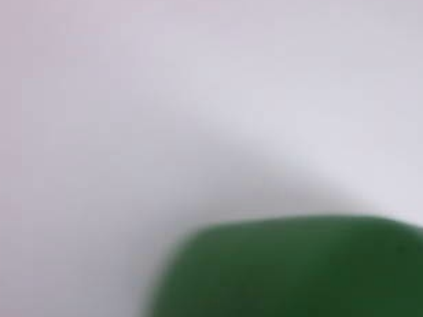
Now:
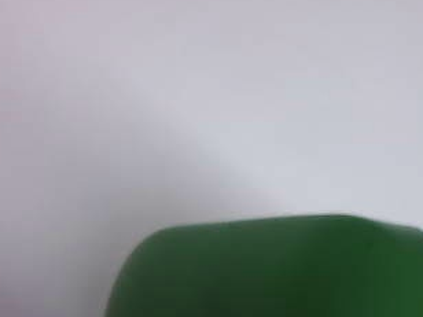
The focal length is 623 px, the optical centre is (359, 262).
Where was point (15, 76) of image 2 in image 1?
out of view
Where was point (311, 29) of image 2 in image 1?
out of view
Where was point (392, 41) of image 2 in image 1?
out of view
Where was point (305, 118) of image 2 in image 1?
out of view
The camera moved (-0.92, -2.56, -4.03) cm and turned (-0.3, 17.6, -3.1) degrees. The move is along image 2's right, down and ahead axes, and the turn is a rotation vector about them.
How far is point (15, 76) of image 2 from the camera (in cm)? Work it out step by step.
Match in image 1: out of view, so can't triangulate
Depth by eye: about 16.7 cm
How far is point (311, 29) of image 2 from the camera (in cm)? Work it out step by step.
Match in image 1: out of view, so can't triangulate
Depth by eye: about 20.7 cm
